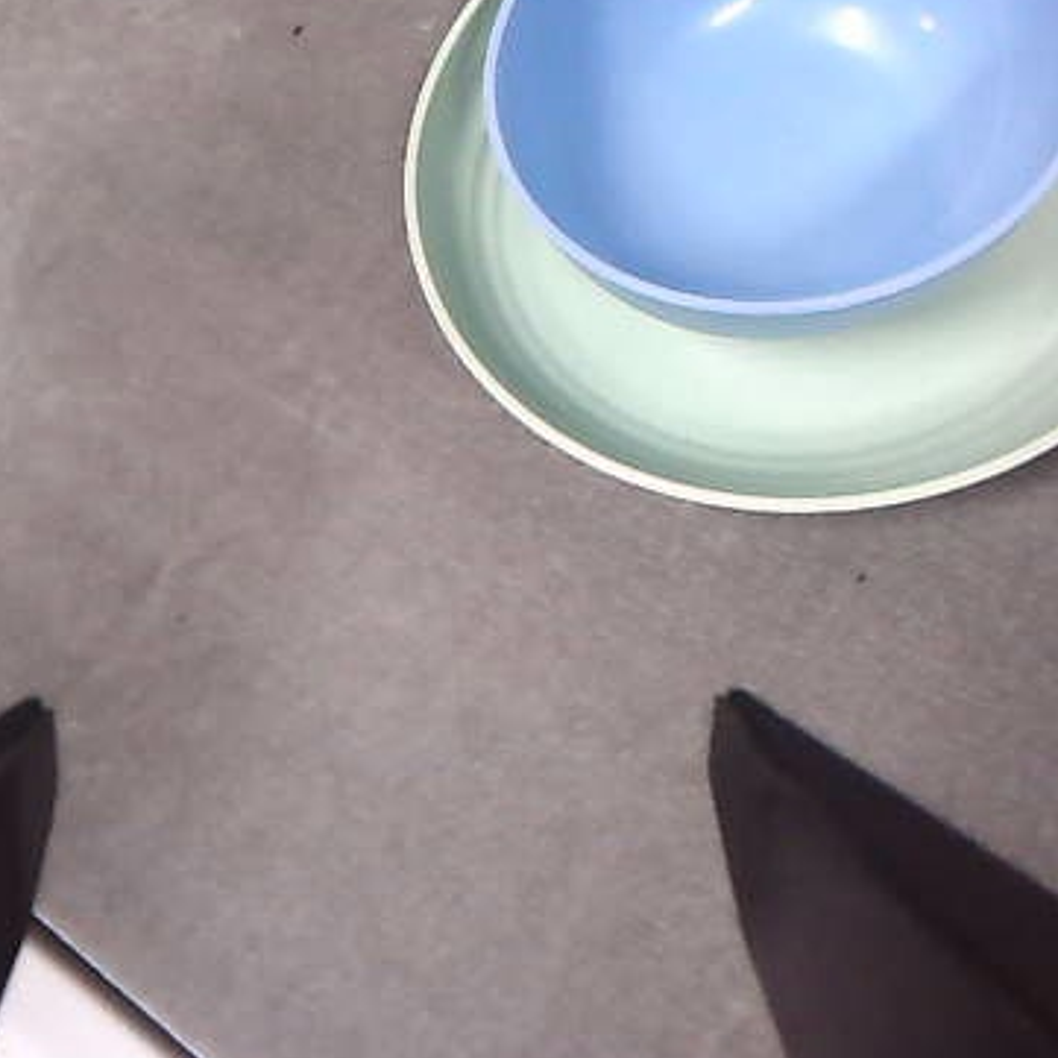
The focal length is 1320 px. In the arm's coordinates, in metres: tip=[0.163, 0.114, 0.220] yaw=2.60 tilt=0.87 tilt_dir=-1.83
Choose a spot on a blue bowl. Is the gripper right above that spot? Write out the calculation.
Blue bowl: pixel (798, 65)
Where the gripper would land: (658, 938)
Offset right in the image ≈ 0.057 m
Offset up in the image ≈ 0.227 m
Image right, in the arm's axes = (cos(yaw), sin(yaw)) = (cos(2.60), sin(2.60)) = (-0.857, 0.516)
Image up, in the arm's axes = (-sin(yaw), cos(yaw)) = (-0.516, -0.857)
Move = offset right * image right + offset up * image up = 0.057 * (-0.857, 0.516) + 0.227 * (-0.516, -0.857) = (-0.166, -0.165) m
New position = tip + move = (0.163, 0.114) + (-0.166, -0.165) = (-0.003, -0.051) m
Length of the move = sqrt((-0.166)^2 + (-0.165)^2) = 0.234 m
Lined up (within 0.02 m)? 0.234 >= 0.02, so no
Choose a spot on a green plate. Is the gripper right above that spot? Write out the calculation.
Green plate: pixel (915, 402)
Where the gripper would land: (658, 938)
Offset right in the image ≈ 0.073 m
Offset up in the image ≈ 0.122 m
Image right, in the arm's axes = (cos(yaw), sin(yaw)) = (cos(2.60), sin(2.60)) = (-0.857, 0.516)
Image up, in the arm's axes = (-sin(yaw), cos(yaw)) = (-0.516, -0.857)
Move = offset right * image right + offset up * image up = 0.073 * (-0.857, 0.516) + 0.122 * (-0.516, -0.857) = (-0.126, -0.067) m
New position = tip + move = (0.163, 0.114) + (-0.126, -0.067) = (0.037, 0.047) m
Length of the move = sqrt((-0.126)^2 + (-0.067)^2) = 0.143 m
Lined up (within 0.02 m)? 0.143 >= 0.02, so no
